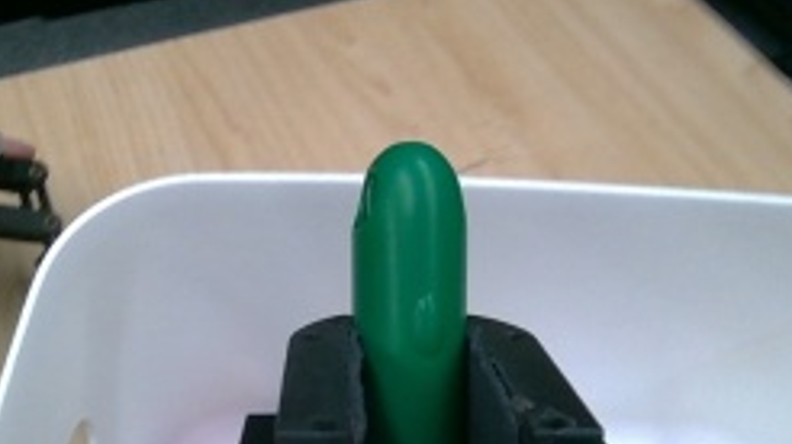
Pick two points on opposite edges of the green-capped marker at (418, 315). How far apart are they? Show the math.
Physical size ≈ 1.5 cm
Edge pixels: (355, 315), (465, 315)
Size in pixels = 465 − 355 = 110 px
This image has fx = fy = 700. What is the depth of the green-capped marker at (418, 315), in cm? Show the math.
Distance from the camera = focal length × physical size / size in pixels = 700 × 1.5 / 110 = 9.5 cm
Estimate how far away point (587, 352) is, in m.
0.25
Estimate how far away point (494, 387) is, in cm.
8.4
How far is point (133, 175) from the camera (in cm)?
36.5
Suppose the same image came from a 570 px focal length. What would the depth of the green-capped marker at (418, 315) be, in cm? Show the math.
Distance from the camera = focal length × physical size / size in pixels = 570 × 1.5 / 110 = 7.8 cm
